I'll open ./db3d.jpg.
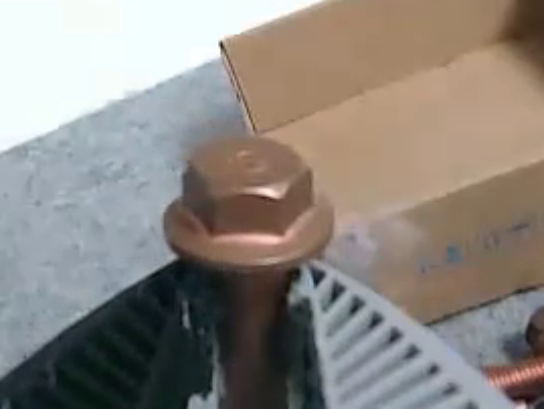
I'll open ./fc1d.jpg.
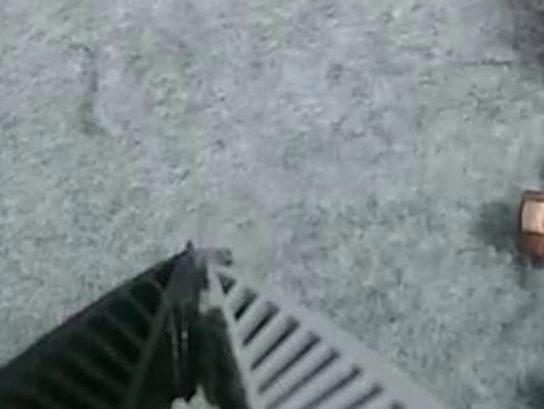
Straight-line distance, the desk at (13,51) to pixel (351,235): 14.6 cm.
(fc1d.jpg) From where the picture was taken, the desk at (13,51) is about 31.3 cm away.
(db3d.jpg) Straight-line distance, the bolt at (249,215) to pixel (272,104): 30.8 cm.
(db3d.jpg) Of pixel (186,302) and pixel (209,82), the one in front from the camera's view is pixel (186,302).
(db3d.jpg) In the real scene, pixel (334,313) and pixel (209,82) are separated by 37.8 cm, point to point.
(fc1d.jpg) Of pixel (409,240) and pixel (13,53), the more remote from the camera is pixel (13,53).
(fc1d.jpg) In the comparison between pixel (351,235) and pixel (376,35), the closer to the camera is pixel (351,235).
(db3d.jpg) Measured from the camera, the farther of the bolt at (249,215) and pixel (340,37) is pixel (340,37).
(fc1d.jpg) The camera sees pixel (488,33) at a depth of 28.0 cm.
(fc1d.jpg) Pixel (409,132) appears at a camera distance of 25.9 cm.
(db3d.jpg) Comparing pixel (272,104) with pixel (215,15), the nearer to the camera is pixel (272,104).
